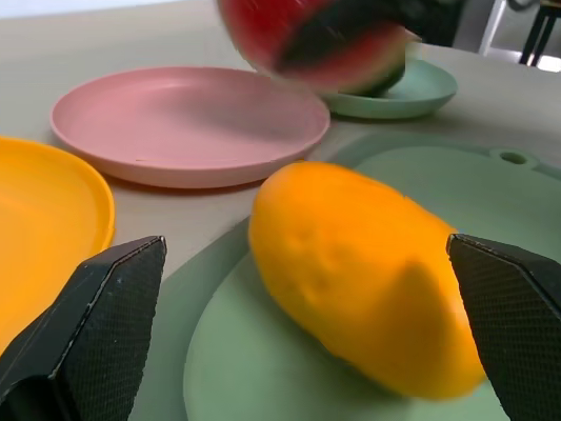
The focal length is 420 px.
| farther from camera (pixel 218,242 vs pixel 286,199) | Pixel 218,242. |
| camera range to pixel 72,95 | 311 mm. |
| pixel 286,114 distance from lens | 346 mm. |
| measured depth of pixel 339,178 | 156 mm. |
